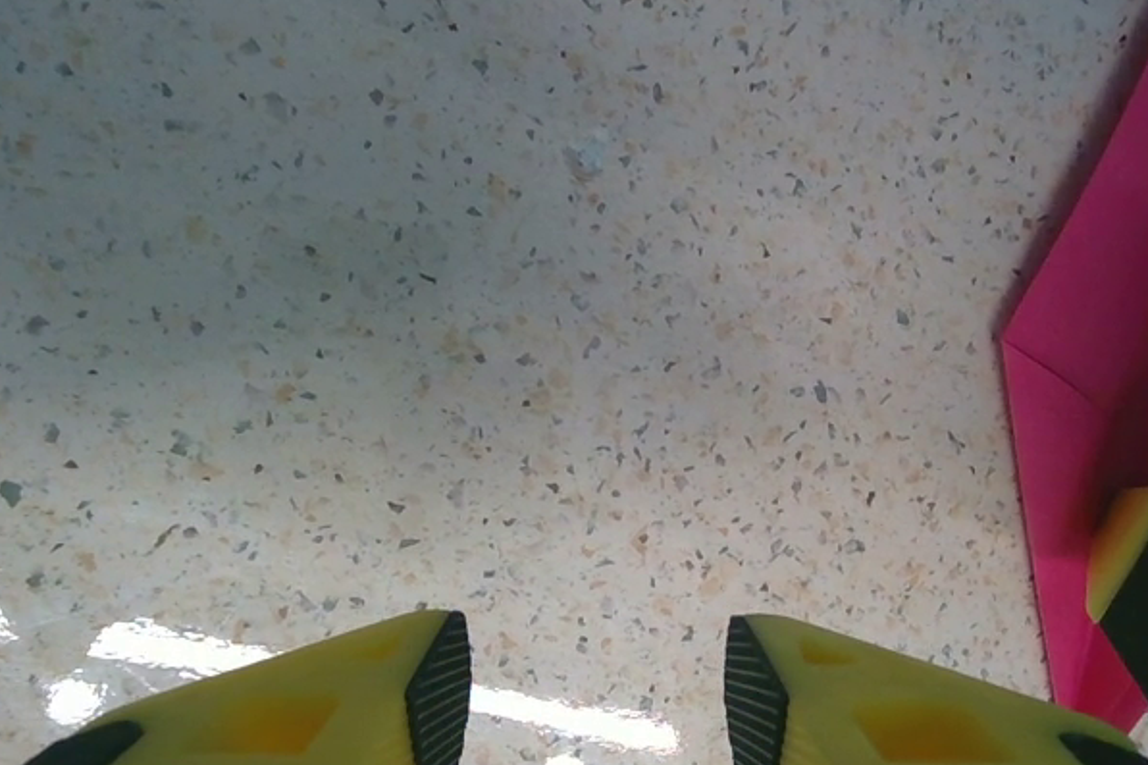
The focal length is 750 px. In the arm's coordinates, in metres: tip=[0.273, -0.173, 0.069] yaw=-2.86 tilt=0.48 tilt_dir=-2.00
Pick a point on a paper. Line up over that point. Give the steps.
Paper: pixel (1102, 340)
Going straight down, the gripper lands at: (502, 510)
Offset right in the picture ≈ 0.155 m
Offset up in the picture ≈ 0.031 m
Picture right, in the arm's axes = (cos(yaw), sin(yaw)) = (cos(-2.86), sin(-2.86)) = (-0.961, -0.278)
Picture up, in the arm's axes = (-sin(yaw), cos(yaw)) = (0.278, -0.961)
Move = offset right × picture right + offset up × picture up = 0.155 × (-0.961, -0.278) + 0.031 × (0.278, -0.961) = (-0.140, -0.073) m
New position = tip + move = (0.273, -0.173) + (-0.140, -0.073) = (0.133, -0.246) m
Distance to move = √((-0.140)² + (-0.073)²) = 0.158 m
Lined up before the move (within 0.02 m)? 0.158 ≥ 0.02, so no
